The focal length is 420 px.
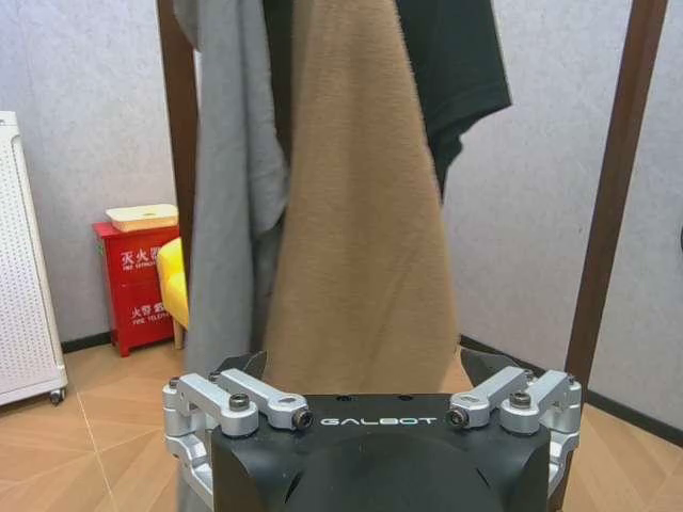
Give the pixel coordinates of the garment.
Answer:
(462, 76)

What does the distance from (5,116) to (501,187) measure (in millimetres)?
1799

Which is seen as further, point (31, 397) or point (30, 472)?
point (31, 397)

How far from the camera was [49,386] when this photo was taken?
1541 millimetres

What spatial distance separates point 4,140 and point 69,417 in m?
0.956

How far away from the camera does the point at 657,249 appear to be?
4.586 feet

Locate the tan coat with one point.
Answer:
[363, 213]

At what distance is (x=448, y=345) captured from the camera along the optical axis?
0.325m

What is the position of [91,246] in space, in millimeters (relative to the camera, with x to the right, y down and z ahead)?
(-1150, -69, 1902)

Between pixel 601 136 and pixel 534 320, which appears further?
pixel 534 320

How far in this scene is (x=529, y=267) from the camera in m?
1.758

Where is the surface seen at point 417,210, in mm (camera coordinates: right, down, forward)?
(53, -37, 300)

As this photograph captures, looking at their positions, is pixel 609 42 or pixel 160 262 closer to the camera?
pixel 609 42

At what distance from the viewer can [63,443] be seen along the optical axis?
4.459ft

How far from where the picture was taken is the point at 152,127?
1.956 metres

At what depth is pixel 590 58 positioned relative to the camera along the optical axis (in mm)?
1455

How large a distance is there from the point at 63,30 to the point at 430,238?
6.625ft

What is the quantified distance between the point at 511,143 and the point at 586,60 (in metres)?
0.378

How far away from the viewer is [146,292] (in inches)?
74.35
